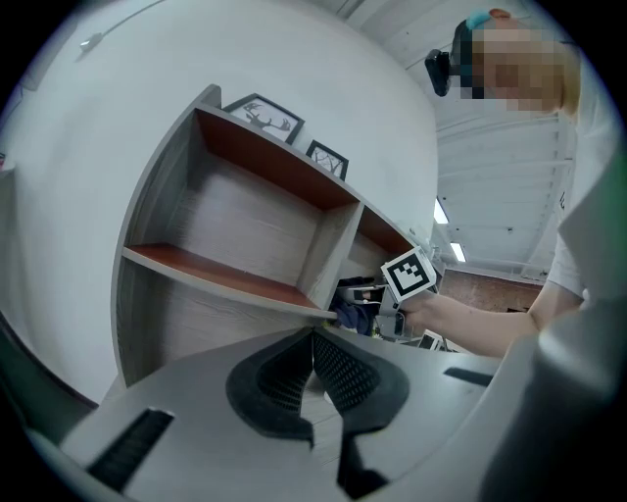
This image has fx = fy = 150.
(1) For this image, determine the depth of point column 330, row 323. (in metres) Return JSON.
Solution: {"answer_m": 0.377}
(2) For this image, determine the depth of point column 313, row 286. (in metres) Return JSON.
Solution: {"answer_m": 0.286}
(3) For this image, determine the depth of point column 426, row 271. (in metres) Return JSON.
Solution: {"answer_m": 0.194}
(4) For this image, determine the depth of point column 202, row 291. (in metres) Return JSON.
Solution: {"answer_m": 0.259}
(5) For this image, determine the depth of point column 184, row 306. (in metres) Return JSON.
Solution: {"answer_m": 0.241}
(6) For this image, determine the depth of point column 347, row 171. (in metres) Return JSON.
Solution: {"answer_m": 0.383}
